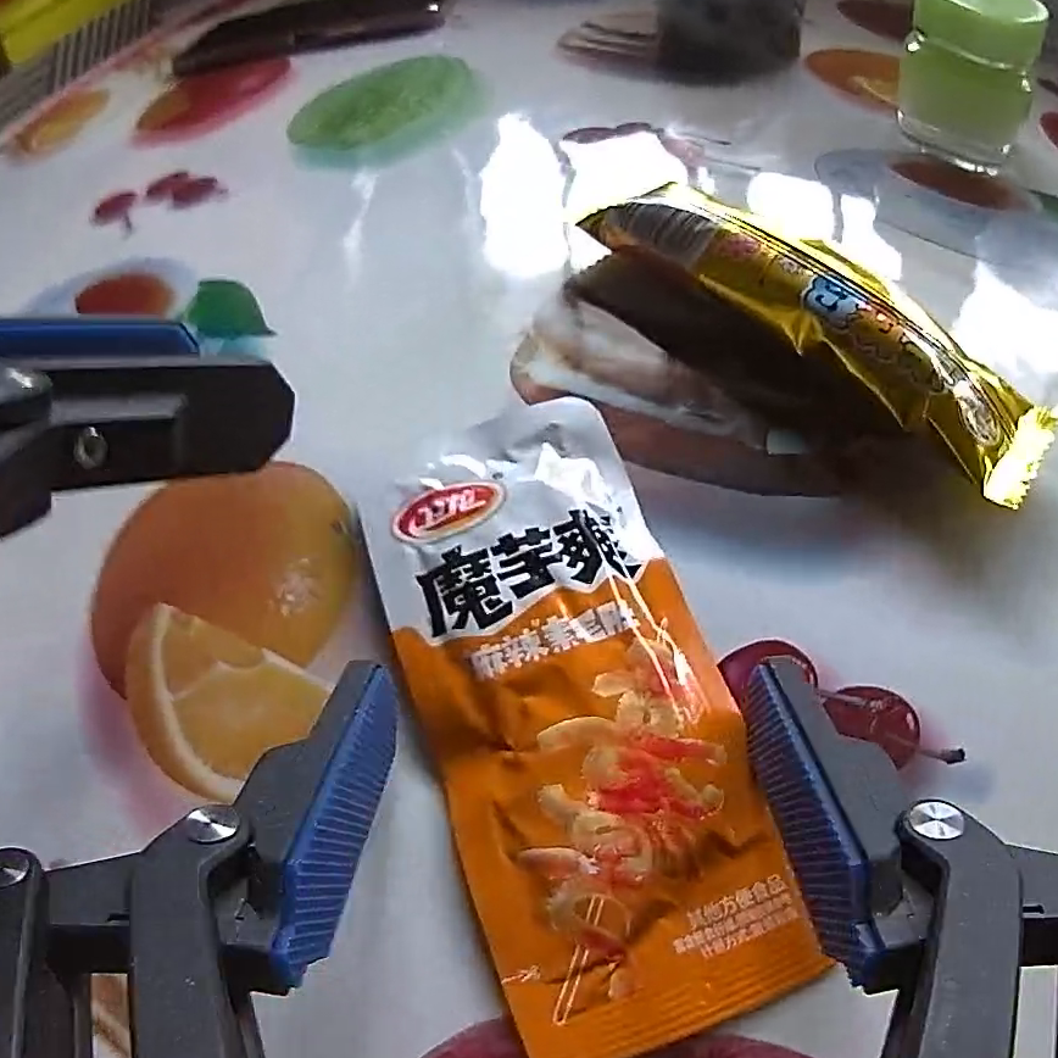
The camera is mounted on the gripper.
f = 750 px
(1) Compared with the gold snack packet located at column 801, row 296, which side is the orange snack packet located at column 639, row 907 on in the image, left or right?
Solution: left
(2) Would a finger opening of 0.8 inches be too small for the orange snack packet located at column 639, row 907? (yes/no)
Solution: yes
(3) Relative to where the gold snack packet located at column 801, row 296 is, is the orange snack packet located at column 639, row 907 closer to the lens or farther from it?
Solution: closer
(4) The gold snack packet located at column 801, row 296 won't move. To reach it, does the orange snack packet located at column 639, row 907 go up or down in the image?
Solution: up
